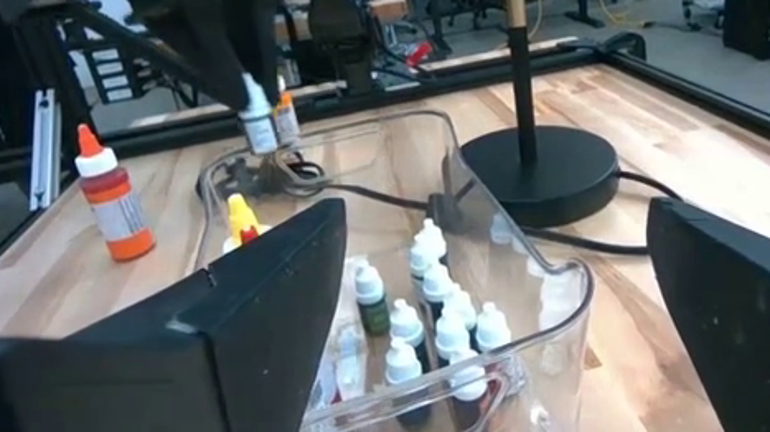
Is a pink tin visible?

no

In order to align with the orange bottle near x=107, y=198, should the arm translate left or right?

left

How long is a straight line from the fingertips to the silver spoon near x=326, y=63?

I can't find the silver spoon in this picture.

